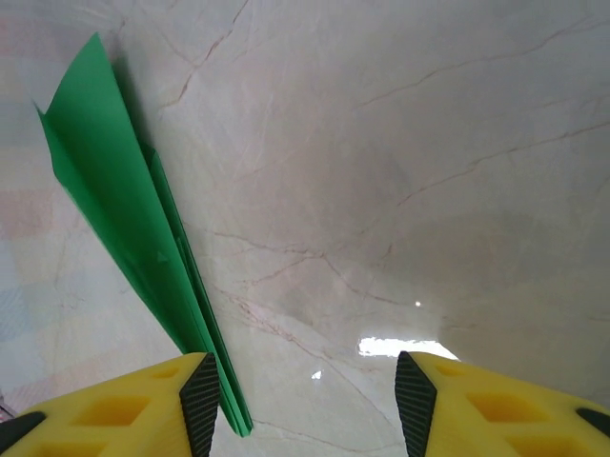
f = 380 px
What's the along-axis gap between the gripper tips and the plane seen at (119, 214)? The forward distance from the fingertips along the tool axis to the plane seen at (119, 214) is 0.103 m.
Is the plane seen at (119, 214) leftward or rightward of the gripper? To grasp the plane seen at (119, 214), the jaws have to slide left.
